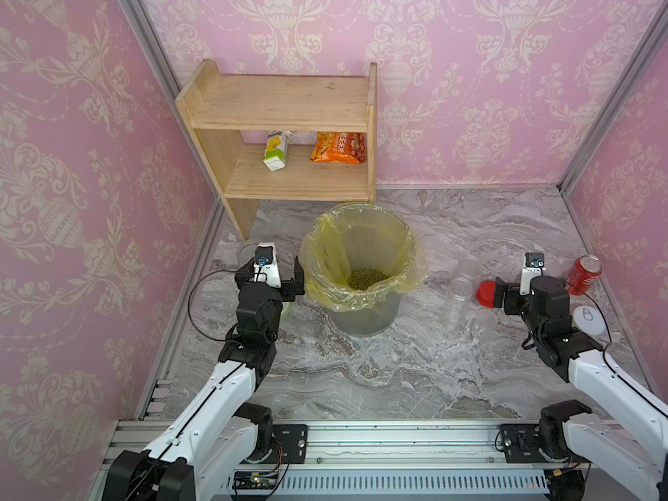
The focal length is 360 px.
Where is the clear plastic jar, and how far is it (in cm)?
(485, 321), 92.1 cm
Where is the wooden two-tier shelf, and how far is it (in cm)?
(263, 137), 99.2 cm
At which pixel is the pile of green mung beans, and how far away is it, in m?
(362, 278), 0.981 m
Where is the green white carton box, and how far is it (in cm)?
(275, 157), 94.1 cm
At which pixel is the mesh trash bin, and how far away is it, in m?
(380, 320), 0.924 m
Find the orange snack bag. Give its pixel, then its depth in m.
(330, 147), 0.968 m
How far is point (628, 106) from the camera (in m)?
0.967
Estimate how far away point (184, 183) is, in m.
1.059
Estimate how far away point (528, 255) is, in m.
0.755
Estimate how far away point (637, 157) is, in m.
0.938
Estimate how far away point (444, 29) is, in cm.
86.0
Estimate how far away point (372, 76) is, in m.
0.780
